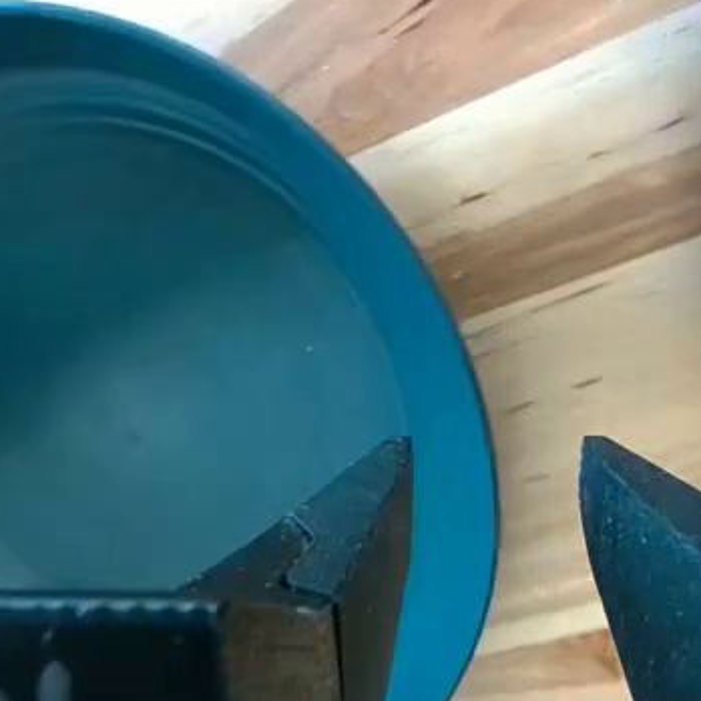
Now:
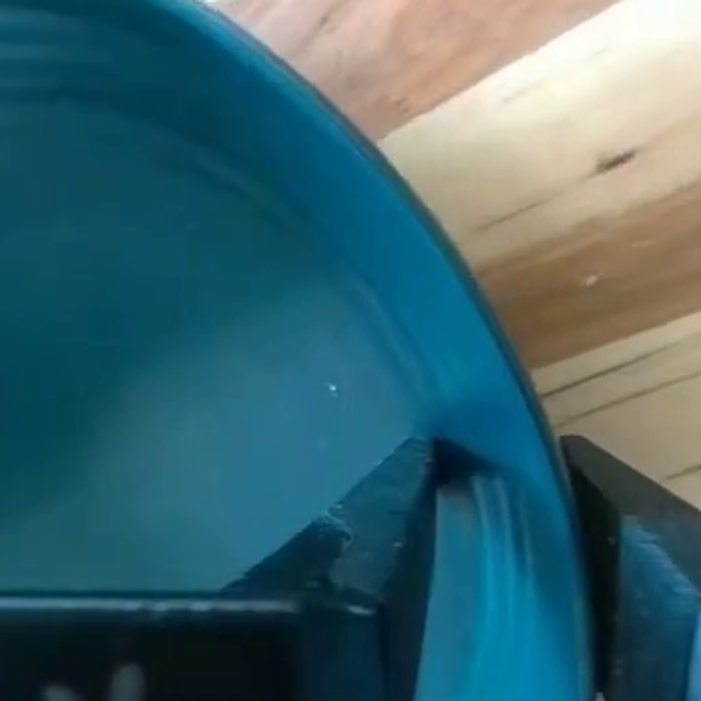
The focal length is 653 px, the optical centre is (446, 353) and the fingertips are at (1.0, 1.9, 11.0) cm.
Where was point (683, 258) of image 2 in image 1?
[515, 262]
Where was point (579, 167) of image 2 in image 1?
[450, 200]
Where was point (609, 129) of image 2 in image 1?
[467, 178]
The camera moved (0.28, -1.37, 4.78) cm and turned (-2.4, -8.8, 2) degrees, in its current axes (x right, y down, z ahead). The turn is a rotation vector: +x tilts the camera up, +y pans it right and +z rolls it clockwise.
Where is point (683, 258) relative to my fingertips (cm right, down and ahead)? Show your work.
Same point in image 1: (515, 262)
Lens distortion: small
Without the rotation = (515, 262) rotated by (2.4, 8.8, -2) degrees = (616, 227)
Disparity in x = 616 - 683 = -67 px
Pixels from centre = 616 - 446 = 170 px
Depth = (focal length * move right - pixels from centre * move ahead) / disparity = (653 * 0.28 - 170 * 4.78) / (-67) = (182.84 - 812.6) / (-67) = -629.76 / (-67) = 9.4 cm
Right of the camera = (x - centre x) * depth / focal length = (683 - 446) * 9.4 / 653 = 3.4 cm
Down from the camera = (y - centre y) * depth / focal length = (258 - 353) * 9.4 / 653 = -1.4 cm
From the fingertips = (right, down, depth) - fingertips = (3.4, -1.4, 9.4) - (1.0, 1.9, 11.0) = (2.4, -3.3, -1.6) cm
Between the fingers? no
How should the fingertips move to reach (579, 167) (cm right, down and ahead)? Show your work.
Same point in image 1: (450, 200)
Lens distortion: small
Without the rotation = (450, 200) rotated by (2.4, 8.8, -2) degrees = (546, 167)
Disparity in x = 546 - 579 = -33 px
Pixels from centre = 546 - 446 = 100 px
Depth = (focal length * move right - pixels from centre * move ahead) / disparity = (653 * 0.28 - 100 * 4.78) / (-33) = (182.84 - 478) / (-33) = -295.16 / (-33) = 8.9 cm
Right of the camera = (x - centre x) * depth / focal length = (579 - 446) * 8.9 / 653 = 1.8 cm
Down from the camera = (y - centre y) * depth / focal length = (167 - 353) * 8.9 / 653 = -2.5 cm
From the fingertips = (right, down, depth) - fingertips = (1.8, -2.5, 8.9) - (1.0, 1.9, 11.0) = (0.8, -4.4, -2.1) cm
Between the fingers? no
